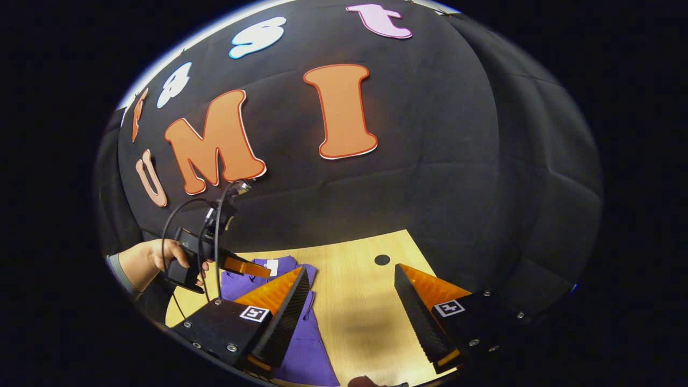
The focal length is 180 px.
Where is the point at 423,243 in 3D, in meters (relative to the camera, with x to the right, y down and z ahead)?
(0.358, 0.235, 0.706)

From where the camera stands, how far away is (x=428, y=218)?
652mm

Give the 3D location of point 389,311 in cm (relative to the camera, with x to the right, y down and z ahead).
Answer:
(11.6, 33.4, 34.6)

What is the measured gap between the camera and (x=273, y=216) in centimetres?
56.3

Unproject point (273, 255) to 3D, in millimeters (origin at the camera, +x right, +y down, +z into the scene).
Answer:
(-301, 273, 649)

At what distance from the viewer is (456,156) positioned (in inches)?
19.71

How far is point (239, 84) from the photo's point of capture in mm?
299

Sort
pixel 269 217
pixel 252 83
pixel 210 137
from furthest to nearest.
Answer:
1. pixel 269 217
2. pixel 210 137
3. pixel 252 83

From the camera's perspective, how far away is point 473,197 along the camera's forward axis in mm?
545

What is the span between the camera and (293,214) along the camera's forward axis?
569 mm

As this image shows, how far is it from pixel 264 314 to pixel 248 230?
2.049 ft

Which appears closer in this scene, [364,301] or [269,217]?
[364,301]

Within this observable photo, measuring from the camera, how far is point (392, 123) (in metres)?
0.434

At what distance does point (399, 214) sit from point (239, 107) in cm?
66.5

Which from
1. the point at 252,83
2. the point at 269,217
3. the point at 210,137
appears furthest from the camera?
the point at 269,217

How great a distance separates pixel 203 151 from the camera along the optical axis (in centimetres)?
37.3

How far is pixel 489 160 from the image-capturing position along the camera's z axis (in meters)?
0.499

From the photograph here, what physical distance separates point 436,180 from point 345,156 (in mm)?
340

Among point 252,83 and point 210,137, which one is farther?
point 210,137

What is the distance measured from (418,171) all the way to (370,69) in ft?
1.283

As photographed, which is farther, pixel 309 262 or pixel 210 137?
pixel 309 262

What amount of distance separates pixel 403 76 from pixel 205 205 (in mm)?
811

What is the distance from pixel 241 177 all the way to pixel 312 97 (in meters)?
0.328
